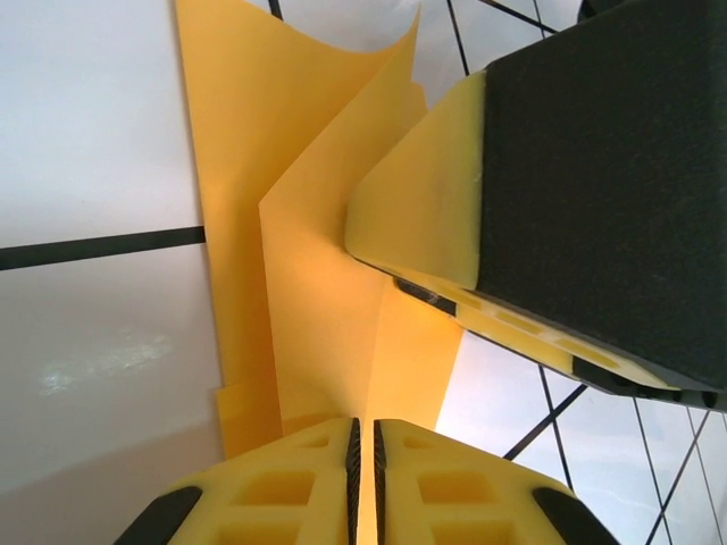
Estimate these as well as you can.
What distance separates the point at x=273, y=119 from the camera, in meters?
0.123 meters
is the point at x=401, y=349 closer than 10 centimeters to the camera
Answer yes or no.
no
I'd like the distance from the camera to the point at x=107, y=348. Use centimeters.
8.8 centimeters
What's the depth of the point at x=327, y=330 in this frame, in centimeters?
12.1 centimeters
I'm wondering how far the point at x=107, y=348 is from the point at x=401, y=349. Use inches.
3.2 inches
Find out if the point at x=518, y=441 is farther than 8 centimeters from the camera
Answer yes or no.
yes
